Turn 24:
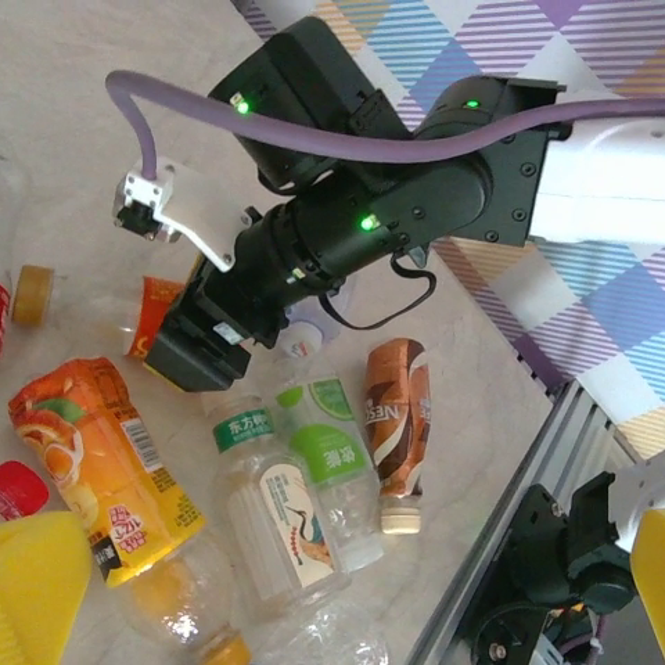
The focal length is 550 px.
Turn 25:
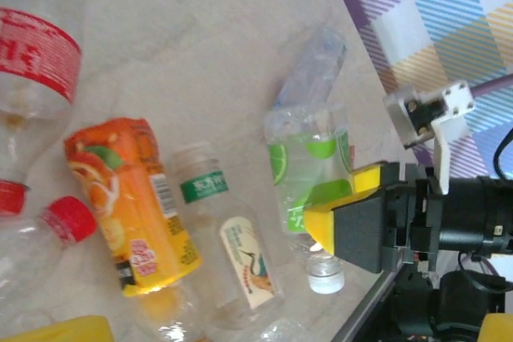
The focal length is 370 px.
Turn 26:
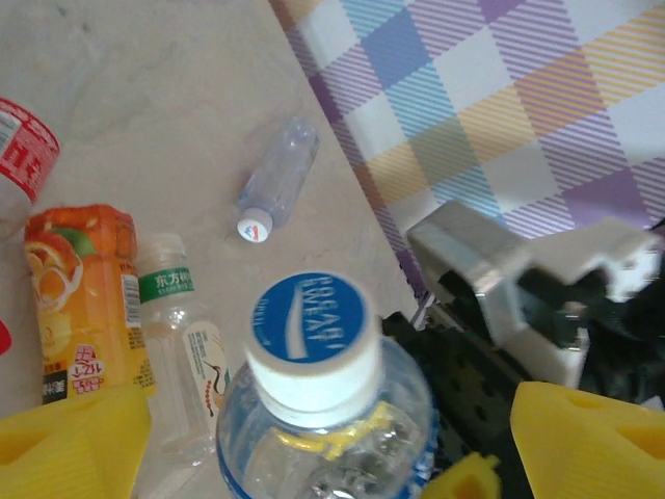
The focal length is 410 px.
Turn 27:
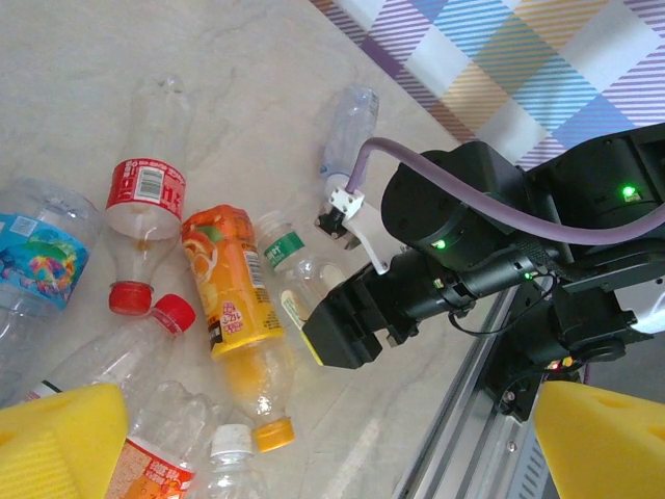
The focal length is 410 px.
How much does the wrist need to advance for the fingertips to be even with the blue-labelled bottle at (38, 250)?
0.177 m in the pointing direction.
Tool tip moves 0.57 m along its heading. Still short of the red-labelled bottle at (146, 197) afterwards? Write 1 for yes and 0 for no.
0
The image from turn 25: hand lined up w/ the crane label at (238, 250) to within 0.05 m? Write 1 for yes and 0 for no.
0
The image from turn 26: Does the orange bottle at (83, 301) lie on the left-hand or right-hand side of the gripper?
left
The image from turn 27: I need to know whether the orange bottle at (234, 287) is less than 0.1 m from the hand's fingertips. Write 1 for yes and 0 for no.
0
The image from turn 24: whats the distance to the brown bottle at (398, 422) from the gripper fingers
I estimate 0.366 m.
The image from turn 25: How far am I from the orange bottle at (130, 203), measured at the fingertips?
It's 0.202 m.
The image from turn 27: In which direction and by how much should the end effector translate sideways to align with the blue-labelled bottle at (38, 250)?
About 0.194 m left.
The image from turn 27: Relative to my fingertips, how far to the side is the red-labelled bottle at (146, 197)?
0.146 m left, more or less.
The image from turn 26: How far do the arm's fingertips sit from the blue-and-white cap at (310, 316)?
My estimate: 0.023 m.
